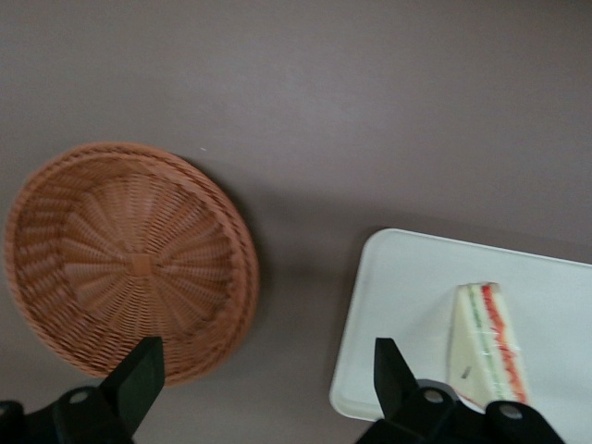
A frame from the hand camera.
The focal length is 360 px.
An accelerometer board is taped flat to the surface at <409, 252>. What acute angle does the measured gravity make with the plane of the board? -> around 90°
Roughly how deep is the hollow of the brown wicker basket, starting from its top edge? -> around 46 mm
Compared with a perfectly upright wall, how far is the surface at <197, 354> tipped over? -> around 37°
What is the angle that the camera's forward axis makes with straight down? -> around 12°
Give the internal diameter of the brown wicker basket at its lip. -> around 269 mm
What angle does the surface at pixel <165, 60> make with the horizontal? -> around 0°
